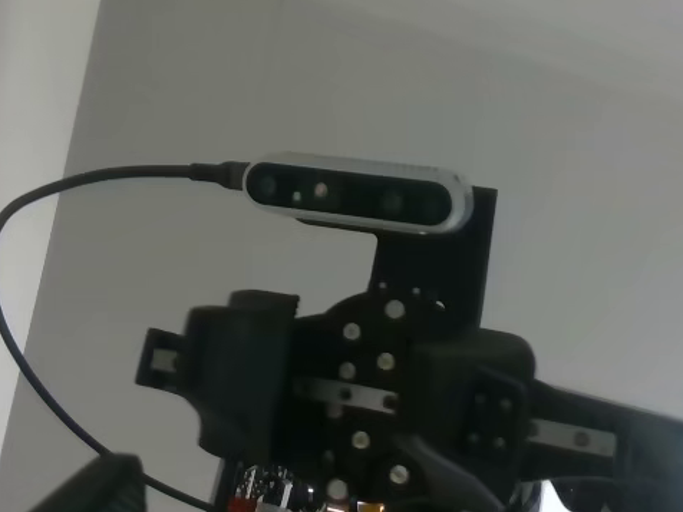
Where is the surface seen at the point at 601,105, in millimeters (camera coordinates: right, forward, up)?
(326, 1084, 189)

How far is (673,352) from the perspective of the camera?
1142 millimetres

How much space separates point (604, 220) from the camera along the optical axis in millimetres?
1107

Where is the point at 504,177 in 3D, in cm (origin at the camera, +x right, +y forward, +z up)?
(20.3, 108.2, 9.9)

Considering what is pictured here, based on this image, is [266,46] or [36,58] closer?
[36,58]

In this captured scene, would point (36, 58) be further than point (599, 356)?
No

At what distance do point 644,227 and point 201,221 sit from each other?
56.2cm

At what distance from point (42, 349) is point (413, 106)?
0.52 meters

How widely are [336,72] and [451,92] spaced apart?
142 mm

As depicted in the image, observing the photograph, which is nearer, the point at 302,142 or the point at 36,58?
the point at 36,58

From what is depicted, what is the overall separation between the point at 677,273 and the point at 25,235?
2.641ft

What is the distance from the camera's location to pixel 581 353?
112.9 cm

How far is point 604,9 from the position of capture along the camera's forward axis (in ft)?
3.01

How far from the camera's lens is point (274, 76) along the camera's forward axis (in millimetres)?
1042

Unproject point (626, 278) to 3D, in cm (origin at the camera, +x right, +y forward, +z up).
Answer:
(37.0, 112.2, -3.0)

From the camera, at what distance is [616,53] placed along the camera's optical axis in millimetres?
1020

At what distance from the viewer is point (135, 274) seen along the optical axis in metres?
1.01

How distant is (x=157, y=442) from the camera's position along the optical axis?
103.2cm

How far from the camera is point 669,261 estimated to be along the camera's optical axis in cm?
112.5

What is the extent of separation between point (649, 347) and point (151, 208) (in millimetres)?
659

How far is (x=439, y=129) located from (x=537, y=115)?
4.88 inches
